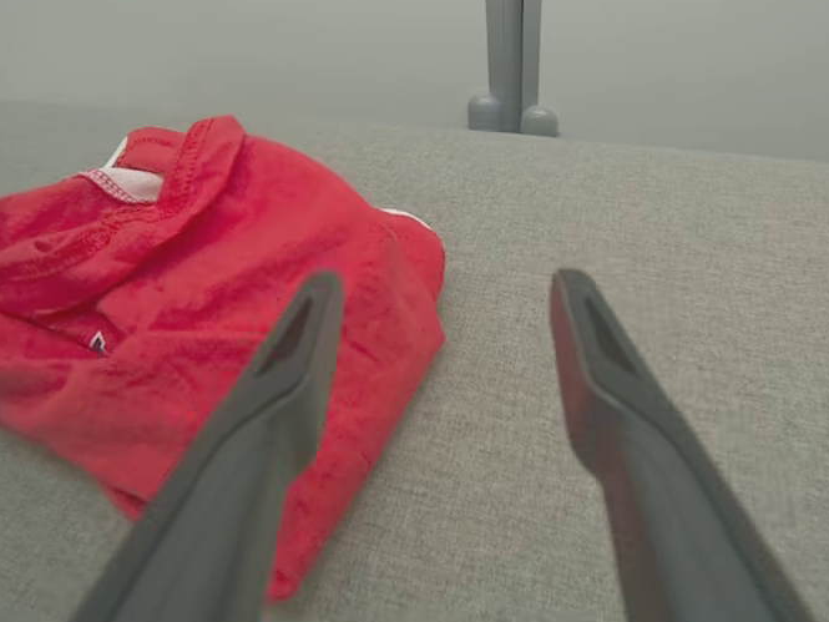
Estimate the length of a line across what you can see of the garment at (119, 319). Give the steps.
Real size: about 12.2 cm
Edge pixels: (44, 445), (237, 124)
Apparent size = sqrt((237 - 44)^2 + (445 - 124)^2) = 375 px
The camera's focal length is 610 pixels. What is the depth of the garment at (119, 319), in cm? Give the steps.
Depth = focal length * real size / apparent size = 610 * 12.2 / 375 = 19.8 cm
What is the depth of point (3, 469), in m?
0.212
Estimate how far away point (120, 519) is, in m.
0.194
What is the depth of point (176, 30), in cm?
80.9
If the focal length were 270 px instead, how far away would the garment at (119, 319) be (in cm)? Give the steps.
Depth = focal length * real size / apparent size = 270 * 12.2 / 375 = 8.8 cm
